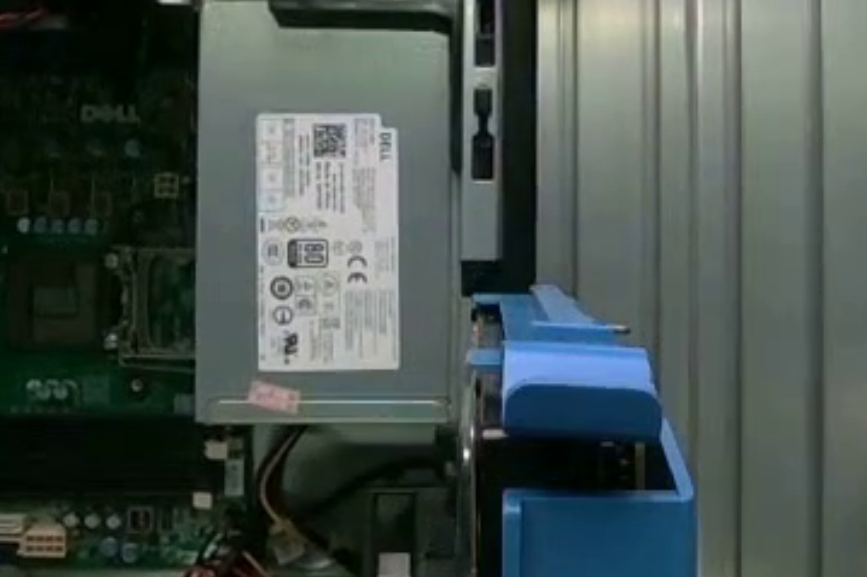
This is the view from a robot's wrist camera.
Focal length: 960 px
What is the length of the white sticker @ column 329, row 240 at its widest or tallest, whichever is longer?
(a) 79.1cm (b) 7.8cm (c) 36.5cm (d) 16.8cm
(b)
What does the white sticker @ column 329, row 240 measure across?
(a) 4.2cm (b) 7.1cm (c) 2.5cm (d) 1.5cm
(a)
